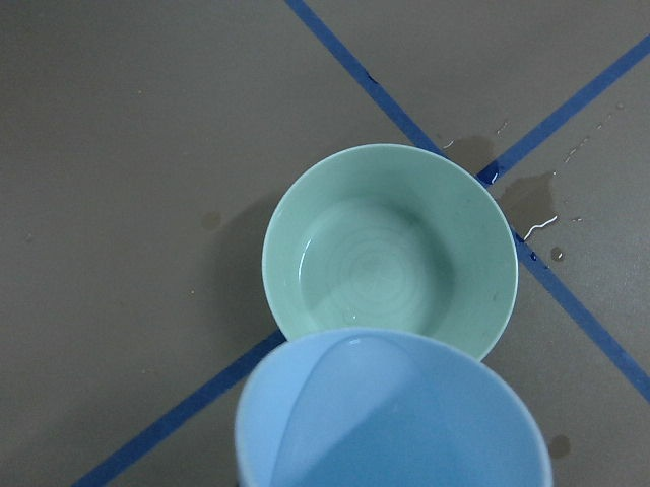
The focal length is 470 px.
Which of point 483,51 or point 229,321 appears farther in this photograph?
point 483,51

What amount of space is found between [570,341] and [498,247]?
0.253 ft

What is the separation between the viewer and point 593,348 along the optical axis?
10.04 inches

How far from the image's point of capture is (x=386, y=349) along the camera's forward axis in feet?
0.513

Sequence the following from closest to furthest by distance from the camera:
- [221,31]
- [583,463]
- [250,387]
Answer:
[250,387]
[583,463]
[221,31]

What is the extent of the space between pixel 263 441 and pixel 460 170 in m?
0.156

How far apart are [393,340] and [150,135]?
0.662 feet

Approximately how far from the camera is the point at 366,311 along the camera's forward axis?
0.819ft

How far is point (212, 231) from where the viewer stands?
10.46 inches

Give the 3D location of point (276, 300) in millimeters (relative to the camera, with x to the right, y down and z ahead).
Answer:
(-23, 28, 221)

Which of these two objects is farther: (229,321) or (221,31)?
(221,31)

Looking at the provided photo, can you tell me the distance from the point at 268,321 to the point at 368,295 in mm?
56

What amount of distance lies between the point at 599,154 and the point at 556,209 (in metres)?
0.048

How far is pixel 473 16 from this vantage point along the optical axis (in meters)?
0.308

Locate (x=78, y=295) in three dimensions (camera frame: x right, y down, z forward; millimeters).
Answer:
(-134, 29, 254)

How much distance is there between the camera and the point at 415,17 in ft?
1.005

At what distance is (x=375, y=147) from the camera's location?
23.1cm

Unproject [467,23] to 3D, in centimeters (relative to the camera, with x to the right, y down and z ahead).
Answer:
(9.3, -14.3, 30.6)

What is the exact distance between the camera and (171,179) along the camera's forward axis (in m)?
0.273

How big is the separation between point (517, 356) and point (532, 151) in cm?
12.3

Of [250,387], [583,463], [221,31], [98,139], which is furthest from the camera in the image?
[221,31]

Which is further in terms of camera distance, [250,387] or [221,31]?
[221,31]

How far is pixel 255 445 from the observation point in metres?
0.133
